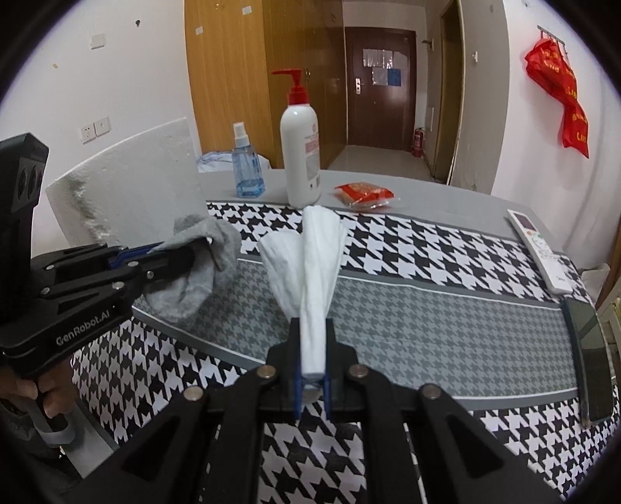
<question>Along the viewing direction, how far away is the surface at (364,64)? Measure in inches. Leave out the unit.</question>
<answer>97.3</answer>
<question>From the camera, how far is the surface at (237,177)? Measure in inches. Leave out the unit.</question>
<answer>14.3</answer>
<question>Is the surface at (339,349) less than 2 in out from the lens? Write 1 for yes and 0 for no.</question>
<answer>0</answer>
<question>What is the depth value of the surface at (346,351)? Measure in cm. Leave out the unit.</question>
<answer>9.2</answer>
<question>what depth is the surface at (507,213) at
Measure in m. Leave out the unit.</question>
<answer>0.300</answer>
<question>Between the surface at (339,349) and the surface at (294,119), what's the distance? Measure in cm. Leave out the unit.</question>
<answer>27.1</answer>
